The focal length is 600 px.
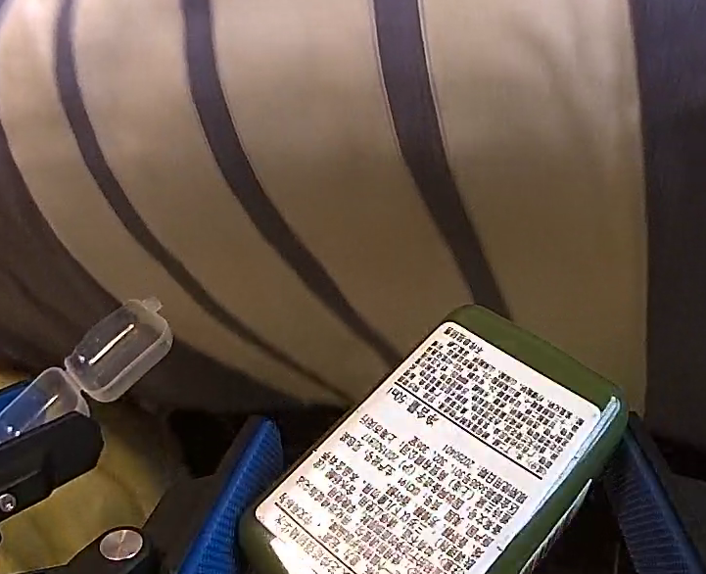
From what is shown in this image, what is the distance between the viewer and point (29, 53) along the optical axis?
0.166 metres

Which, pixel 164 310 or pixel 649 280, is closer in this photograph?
pixel 649 280

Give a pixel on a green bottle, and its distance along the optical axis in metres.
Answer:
(438, 506), 0.086 metres

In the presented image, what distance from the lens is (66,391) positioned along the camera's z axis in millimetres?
181

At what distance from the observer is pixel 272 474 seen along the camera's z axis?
11.1cm

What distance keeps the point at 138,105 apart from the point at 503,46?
9.9 centimetres

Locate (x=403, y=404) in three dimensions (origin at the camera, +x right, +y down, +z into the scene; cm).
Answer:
(0.8, 1.9, 9.9)

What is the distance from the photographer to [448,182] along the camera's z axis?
13.1cm

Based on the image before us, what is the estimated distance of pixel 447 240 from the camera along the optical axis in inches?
5.88

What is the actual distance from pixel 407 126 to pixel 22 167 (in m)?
0.147

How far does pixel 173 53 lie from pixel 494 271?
0.101 meters

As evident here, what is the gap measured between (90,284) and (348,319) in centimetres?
11.1

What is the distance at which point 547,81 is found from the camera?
0.108 meters

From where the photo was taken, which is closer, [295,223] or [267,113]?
[267,113]

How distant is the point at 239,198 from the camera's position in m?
0.161

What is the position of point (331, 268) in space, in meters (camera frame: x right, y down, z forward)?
(-0.006, -0.005, 0.178)

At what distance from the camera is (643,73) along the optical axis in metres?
0.099

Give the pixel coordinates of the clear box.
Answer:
(100, 364)

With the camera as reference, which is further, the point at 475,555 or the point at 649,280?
the point at 649,280
